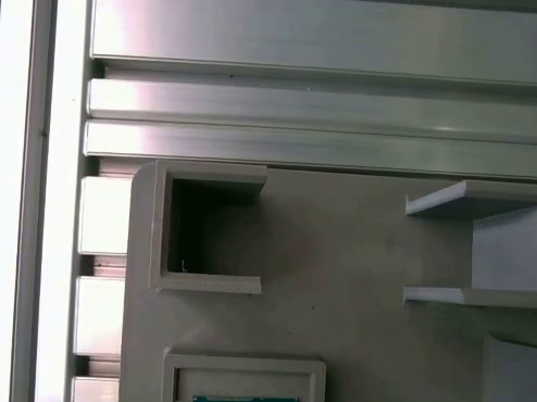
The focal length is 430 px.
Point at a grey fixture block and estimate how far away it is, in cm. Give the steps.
Position in the image: (519, 220)
Opposite edges: (484, 304), (487, 181)
Apparent size = √((487 − 484)² + (304 − 181)²) = 123 px
Physical size ≈ 3.8 cm
Depth = focal length × physical size / apparent size = 430 × 3.8 / 123 = 13.3 cm
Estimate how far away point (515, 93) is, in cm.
18.0
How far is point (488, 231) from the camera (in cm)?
16.0
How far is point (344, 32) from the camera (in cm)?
17.7
